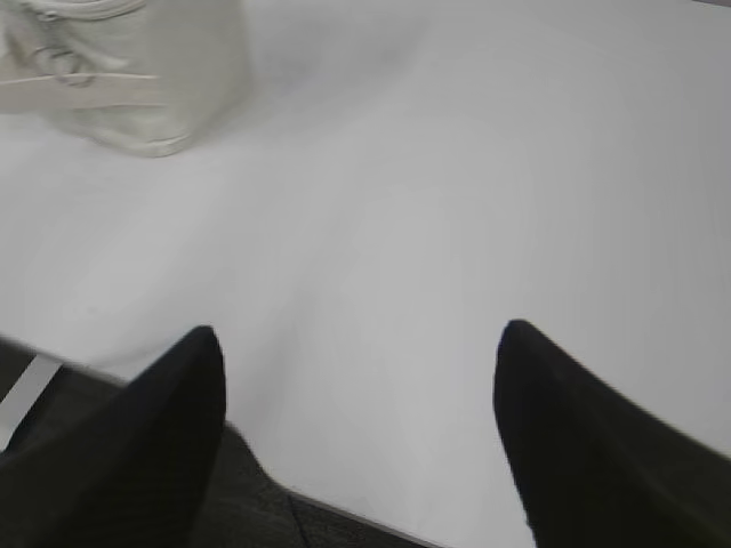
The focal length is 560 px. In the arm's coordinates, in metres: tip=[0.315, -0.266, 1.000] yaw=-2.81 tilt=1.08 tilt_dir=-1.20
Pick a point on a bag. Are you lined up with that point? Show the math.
Bag: at (133, 74)
Spot straight below the gripper: (387, 547)
Gap right in the image: about -0.154 m
Gap up in the image: about 0.267 m
Image right, in the arm's axes = (cos(yaw), sin(yaw)) = (cos(-2.81), sin(-2.81)) = (-0.946, -0.326)
Image up, in the arm's axes = (-sin(yaw), cos(yaw)) = (0.326, -0.946)
Move = gap right * image right + gap up * image up = -0.154 * (-0.946, -0.326) + 0.267 * (0.326, -0.946) = (0.233, -0.202) m
New position = tip + move = (0.315, -0.266) + (0.233, -0.202) = (0.548, -0.468) m
Distance to move = sqrt(0.233^2 + (-0.202)^2) = 0.308 m
Lined up (within 0.02 m)? 0.308 >= 0.02, so no
